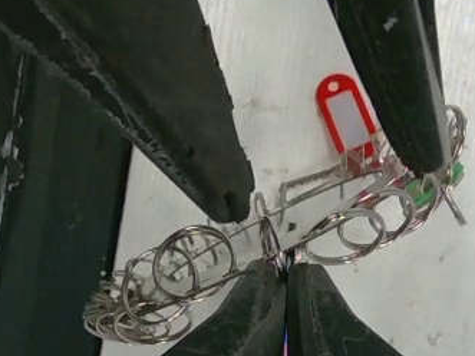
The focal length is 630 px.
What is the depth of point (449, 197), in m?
0.33
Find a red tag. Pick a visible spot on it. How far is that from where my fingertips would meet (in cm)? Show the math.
Where the fingertips would meet: at (284, 272), depth ≈ 14.9 cm
Red tag: at (340, 102), depth ≈ 32.4 cm
Forward = object depth - fingertip depth = 32.4 - 14.9 = 17.5 cm
Right of the fingertips ≈ 2.6 cm
Down from the fingertips ≈ -6.6 cm
Straight-line distance = √(forward² + right² + down²) = √(17.5² + 2.6² + (-6.6)²) = 18.9 cm
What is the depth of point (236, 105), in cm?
33.0
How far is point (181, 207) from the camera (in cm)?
33.8
